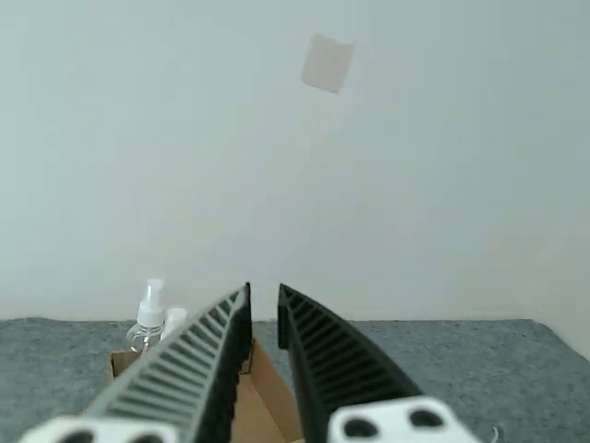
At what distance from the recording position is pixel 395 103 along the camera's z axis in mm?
575

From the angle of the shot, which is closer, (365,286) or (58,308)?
(58,308)

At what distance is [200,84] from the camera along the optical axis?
1.602 feet

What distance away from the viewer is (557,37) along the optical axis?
61.9 centimetres

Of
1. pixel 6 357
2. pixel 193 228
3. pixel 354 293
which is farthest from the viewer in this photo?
pixel 354 293

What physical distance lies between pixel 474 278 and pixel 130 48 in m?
0.65

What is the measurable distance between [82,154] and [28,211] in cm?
9.2

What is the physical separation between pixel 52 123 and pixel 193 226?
19.7cm

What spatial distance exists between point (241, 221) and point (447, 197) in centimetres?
33.2

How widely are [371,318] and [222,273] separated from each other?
0.899 feet

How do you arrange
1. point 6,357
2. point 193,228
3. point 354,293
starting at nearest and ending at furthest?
point 6,357 → point 193,228 → point 354,293

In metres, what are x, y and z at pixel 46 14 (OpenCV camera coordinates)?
(-0.250, -0.211, 0.418)

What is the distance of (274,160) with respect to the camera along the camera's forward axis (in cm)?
55.0

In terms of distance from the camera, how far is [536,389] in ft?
2.01

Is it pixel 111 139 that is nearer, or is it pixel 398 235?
pixel 111 139

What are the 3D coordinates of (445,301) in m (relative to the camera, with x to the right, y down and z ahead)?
(0.270, 0.139, 0.744)

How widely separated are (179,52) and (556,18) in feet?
1.78

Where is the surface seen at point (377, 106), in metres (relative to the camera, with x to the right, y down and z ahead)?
(0.114, -0.159, 0.568)

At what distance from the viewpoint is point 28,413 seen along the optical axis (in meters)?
0.39

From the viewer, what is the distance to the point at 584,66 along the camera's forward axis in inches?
25.75

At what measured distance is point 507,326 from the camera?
0.79m

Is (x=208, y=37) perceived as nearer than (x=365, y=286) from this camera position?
Yes

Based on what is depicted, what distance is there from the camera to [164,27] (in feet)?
1.50
